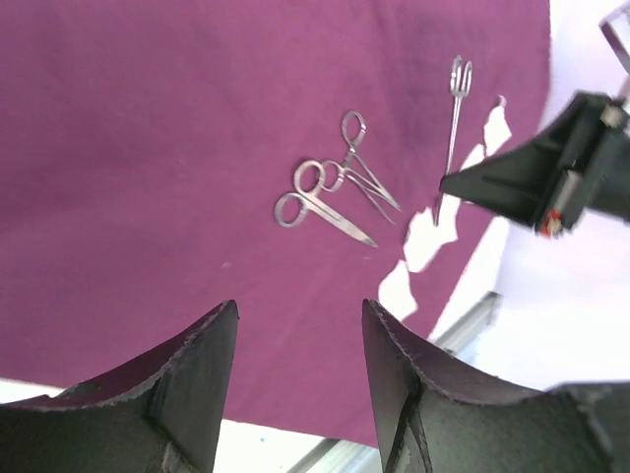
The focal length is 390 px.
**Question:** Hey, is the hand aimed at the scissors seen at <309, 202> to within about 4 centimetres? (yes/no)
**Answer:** No

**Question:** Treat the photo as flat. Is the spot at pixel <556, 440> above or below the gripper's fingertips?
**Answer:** The spot at pixel <556, 440> appears below the gripper's fingertips in the photo.

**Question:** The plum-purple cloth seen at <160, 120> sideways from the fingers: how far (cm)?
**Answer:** Around 7 centimetres left.

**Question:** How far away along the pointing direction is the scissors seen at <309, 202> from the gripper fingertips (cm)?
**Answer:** Roughly 14 centimetres.

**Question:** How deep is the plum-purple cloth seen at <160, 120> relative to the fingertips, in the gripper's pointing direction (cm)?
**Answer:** Around 10 centimetres to go.

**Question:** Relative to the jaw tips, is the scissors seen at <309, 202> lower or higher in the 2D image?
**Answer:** The scissors seen at <309, 202> is higher in the 2D image.

